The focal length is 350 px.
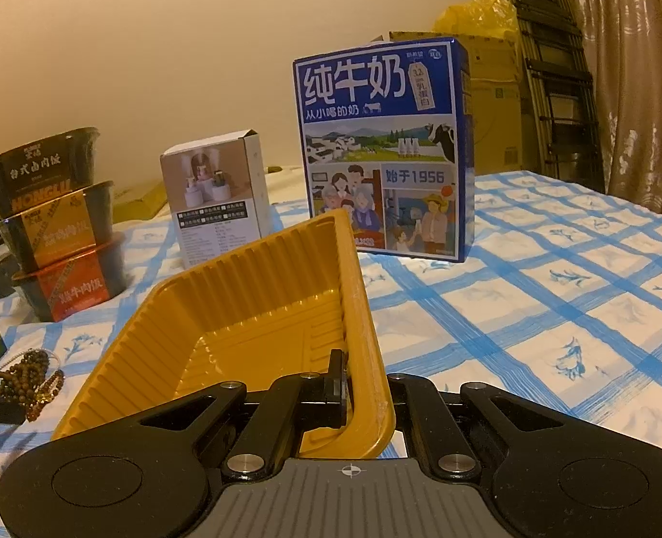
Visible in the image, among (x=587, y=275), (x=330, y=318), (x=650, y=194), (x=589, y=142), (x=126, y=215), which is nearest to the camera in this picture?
(x=330, y=318)

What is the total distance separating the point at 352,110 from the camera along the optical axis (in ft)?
1.417

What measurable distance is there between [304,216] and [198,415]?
650 millimetres

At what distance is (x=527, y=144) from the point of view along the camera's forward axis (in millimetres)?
1261

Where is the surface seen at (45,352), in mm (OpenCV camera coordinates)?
(-352, 100, 330)

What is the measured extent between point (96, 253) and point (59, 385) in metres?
0.218

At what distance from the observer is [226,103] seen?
116.4 cm

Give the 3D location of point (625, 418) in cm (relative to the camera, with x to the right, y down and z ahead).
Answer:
(20.1, 10.3, 16.9)

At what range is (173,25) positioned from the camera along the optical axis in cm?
99.8

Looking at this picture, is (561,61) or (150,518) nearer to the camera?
(150,518)

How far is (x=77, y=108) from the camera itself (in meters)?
1.004

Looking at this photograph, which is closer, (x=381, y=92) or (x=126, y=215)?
(x=381, y=92)

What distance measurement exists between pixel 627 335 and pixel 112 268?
2.132 ft

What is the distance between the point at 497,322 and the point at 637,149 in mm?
1591

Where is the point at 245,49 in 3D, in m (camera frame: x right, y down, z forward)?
(-0.318, -0.792, 1.103)

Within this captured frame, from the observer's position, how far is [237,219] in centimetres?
50.9

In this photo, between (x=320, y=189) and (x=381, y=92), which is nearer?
(x=381, y=92)

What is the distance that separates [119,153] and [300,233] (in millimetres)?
1164

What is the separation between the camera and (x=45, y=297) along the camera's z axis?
39.8cm

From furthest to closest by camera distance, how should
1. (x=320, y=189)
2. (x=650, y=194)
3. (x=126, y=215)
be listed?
1. (x=650, y=194)
2. (x=126, y=215)
3. (x=320, y=189)

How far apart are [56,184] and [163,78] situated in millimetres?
918

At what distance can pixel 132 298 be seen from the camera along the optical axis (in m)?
0.452

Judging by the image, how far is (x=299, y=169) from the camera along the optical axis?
1244 millimetres
